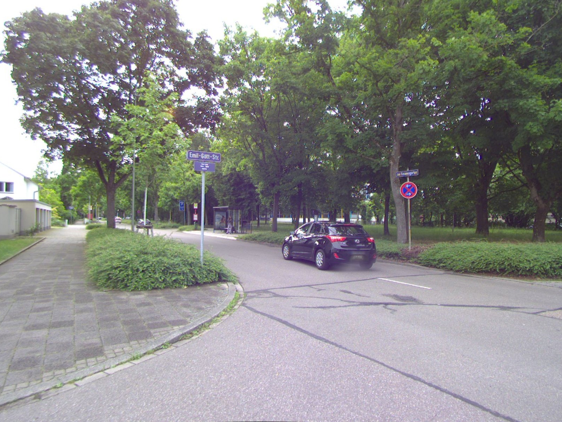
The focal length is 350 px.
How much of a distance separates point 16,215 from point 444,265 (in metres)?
26.4

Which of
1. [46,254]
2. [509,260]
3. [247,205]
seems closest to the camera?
[509,260]

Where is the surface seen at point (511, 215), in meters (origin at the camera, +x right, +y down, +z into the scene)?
(29.45, 0.50, 45.94)

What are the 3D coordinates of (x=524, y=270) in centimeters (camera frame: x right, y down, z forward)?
(699, 164, 1030)

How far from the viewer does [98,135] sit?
1957 centimetres

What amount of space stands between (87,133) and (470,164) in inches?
942

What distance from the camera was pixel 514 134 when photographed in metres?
13.5

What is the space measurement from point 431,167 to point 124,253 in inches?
625

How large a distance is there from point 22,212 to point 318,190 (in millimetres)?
24114

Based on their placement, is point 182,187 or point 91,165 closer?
point 91,165

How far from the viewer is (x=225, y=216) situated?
1389 inches

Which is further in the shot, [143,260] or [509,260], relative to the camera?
[509,260]

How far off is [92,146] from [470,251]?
1992 centimetres

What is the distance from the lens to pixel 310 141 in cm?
2152

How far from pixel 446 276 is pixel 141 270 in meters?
7.80

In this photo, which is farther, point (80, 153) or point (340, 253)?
point (80, 153)

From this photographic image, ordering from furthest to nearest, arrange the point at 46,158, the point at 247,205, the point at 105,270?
1. the point at 247,205
2. the point at 46,158
3. the point at 105,270

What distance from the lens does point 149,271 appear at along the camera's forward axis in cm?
725

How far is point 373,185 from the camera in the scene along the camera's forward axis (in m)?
22.8

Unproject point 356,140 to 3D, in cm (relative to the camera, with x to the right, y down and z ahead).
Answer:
(332, -301, 1557)

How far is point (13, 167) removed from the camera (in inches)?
1729

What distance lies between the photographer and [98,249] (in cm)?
761

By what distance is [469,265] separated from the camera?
11.0 meters
